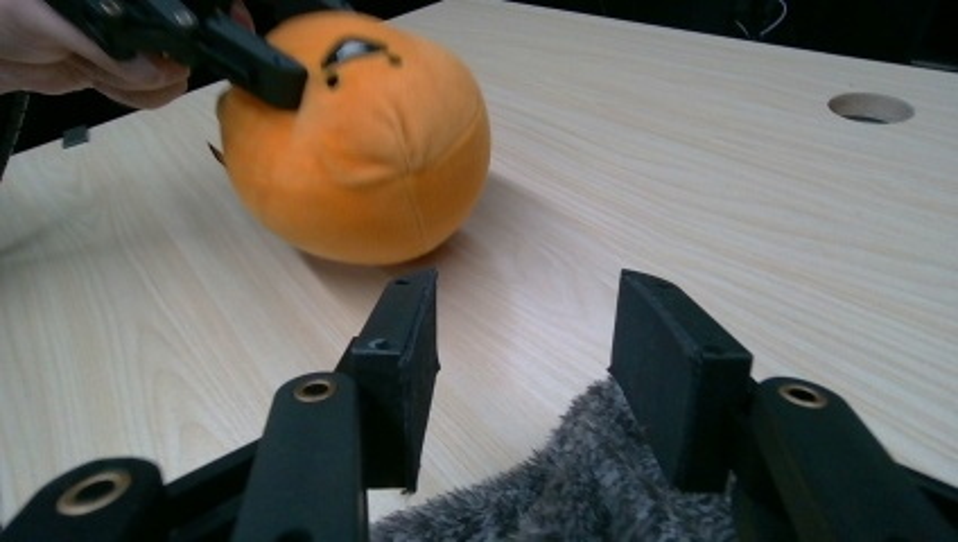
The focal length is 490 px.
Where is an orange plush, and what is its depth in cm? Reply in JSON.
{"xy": [358, 170], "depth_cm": 20.2}
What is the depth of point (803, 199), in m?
0.274
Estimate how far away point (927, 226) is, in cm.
24.5
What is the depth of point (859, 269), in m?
0.231
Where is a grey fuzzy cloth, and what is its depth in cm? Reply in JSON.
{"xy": [586, 491], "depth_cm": 12.7}
